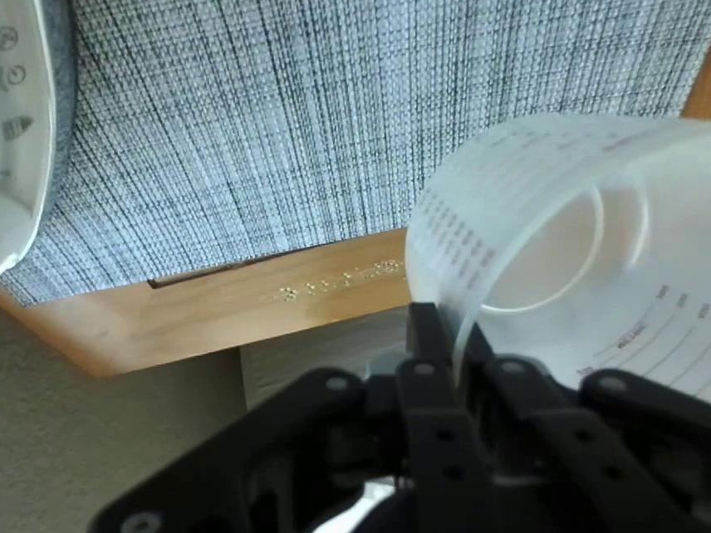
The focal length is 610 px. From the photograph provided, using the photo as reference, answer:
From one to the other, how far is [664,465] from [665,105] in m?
0.21

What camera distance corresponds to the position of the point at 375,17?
0.22 metres

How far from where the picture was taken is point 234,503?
0.09 metres

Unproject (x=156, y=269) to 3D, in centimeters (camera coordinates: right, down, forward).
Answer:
(-10.3, 0.1, 30.9)

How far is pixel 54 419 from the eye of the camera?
463mm

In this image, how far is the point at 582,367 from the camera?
24.7 cm

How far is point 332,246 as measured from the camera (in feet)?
1.06

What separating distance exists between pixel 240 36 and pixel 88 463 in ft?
1.35

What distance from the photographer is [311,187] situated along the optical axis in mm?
282

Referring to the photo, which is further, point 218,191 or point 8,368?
point 8,368

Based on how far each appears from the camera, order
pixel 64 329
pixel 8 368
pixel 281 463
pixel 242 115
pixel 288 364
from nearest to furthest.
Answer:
1. pixel 281 463
2. pixel 242 115
3. pixel 64 329
4. pixel 8 368
5. pixel 288 364

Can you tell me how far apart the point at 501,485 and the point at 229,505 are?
1.67 inches

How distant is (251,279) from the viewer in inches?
13.11

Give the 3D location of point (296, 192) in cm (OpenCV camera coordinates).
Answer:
(-2.8, -3.5, 28.3)

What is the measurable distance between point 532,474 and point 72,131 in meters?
0.21

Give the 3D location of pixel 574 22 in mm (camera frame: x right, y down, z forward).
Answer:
(82, -92, 234)

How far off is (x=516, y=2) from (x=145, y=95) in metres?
0.14

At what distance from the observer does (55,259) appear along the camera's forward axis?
29.2 centimetres

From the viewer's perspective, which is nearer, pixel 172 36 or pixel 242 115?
pixel 172 36

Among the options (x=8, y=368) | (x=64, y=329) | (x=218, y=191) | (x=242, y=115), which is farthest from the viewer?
(x=8, y=368)

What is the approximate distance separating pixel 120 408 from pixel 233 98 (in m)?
0.40

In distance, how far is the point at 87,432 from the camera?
50.1cm

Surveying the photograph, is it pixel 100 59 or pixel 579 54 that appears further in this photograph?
pixel 579 54
